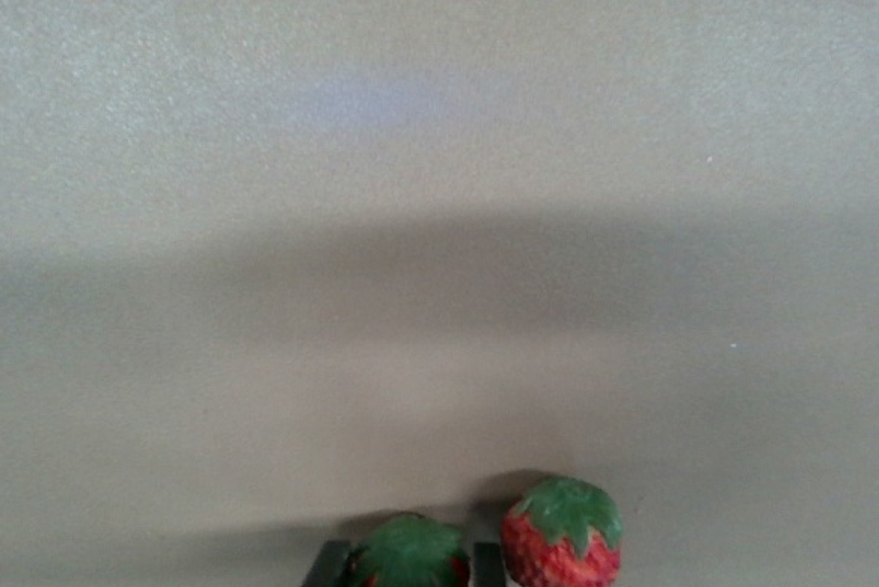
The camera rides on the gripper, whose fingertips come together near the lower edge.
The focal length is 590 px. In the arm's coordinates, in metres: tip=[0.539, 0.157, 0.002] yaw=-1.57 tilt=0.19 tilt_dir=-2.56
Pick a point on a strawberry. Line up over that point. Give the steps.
Strawberry: at (410, 572)
Going straight down, the gripper lands at: (416, 577)
Gap right in the image: about -0.001 m
Gap up in the image: about 0.013 m
Image right, in the arm's axes = (cos(yaw), sin(yaw)) = (cos(-1.57), sin(-1.57)) = (0.001, -1.000)
Image up, in the arm's axes = (-sin(yaw), cos(yaw)) = (1.000, 0.001)
Move = gap right * image right + gap up * image up = -0.001 * (0.001, -1.000) + 0.013 * (1.000, 0.001) = (0.013, 0.001) m
Goal = tip + move = (0.539, 0.157) + (0.013, 0.001) = (0.552, 0.158) m
Length of the move = sqrt(0.013^2 + 0.001^2) = 0.013 m
Lined up before moving (within 0.02 m)? 0.013 < 0.02, so yes
